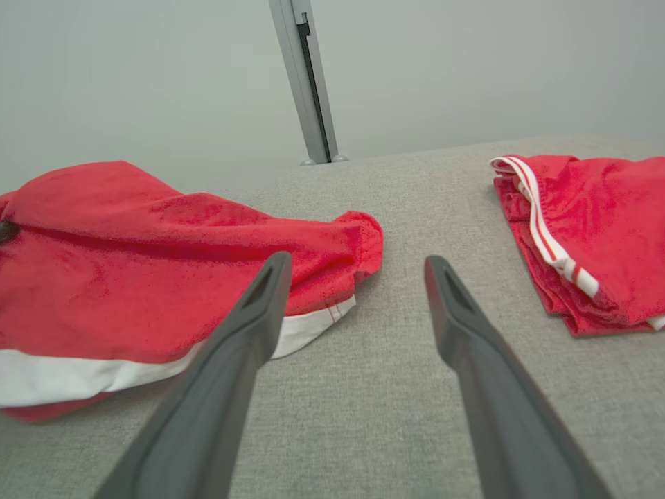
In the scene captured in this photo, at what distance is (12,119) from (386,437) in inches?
38.37

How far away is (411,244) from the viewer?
25.6cm

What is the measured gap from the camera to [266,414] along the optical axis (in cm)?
18.0

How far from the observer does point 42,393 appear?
0.186 meters

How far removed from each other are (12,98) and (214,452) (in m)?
0.964

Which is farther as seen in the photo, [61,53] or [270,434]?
[61,53]

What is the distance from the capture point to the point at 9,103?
71.0 cm

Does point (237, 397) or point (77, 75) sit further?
point (77, 75)

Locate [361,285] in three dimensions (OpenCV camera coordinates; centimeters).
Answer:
(2.0, 2.5, 23.2)

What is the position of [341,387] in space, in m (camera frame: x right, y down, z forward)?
(0.005, 0.073, 0.182)

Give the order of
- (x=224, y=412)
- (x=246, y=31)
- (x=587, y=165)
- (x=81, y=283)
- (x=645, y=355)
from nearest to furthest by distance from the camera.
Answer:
1. (x=224, y=412)
2. (x=645, y=355)
3. (x=81, y=283)
4. (x=587, y=165)
5. (x=246, y=31)

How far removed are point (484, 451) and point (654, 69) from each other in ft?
2.631

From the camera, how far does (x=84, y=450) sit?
7.37 inches

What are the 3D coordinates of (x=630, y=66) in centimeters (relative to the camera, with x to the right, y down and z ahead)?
(52.5, -32.5, 53.2)

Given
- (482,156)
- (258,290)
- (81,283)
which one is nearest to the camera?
(258,290)

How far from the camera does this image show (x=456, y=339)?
7.6 centimetres

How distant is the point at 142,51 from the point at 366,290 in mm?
659

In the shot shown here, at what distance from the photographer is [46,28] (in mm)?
611

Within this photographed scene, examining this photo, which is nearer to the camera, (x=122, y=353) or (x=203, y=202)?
(x=122, y=353)

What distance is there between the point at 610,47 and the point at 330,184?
0.573 m

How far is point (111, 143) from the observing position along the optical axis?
0.743 m

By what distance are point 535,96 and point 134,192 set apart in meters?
0.664

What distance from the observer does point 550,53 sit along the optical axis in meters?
0.540
